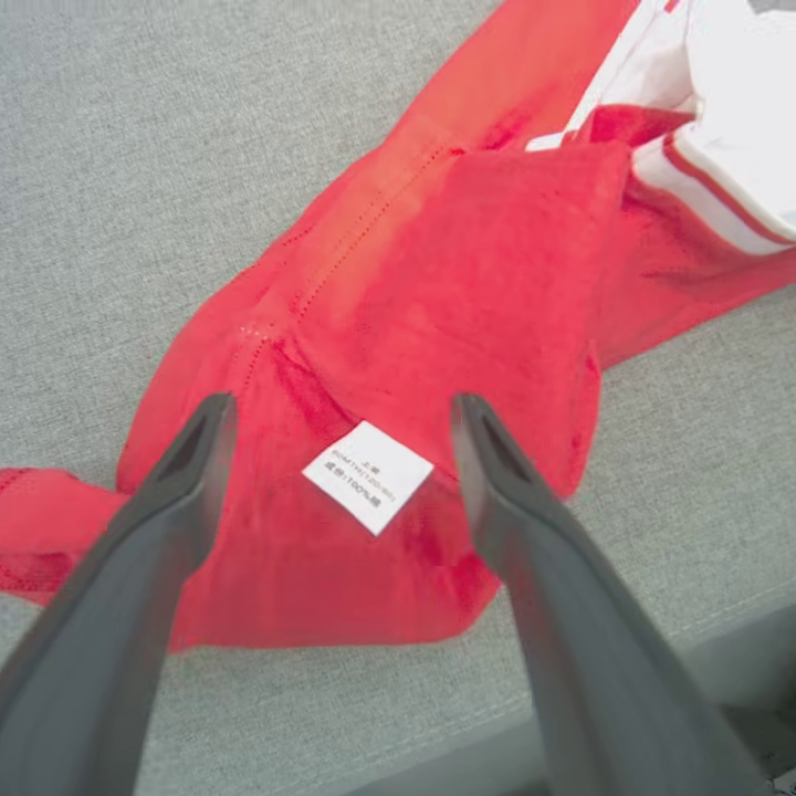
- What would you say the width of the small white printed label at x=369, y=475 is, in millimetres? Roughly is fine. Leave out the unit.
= 26
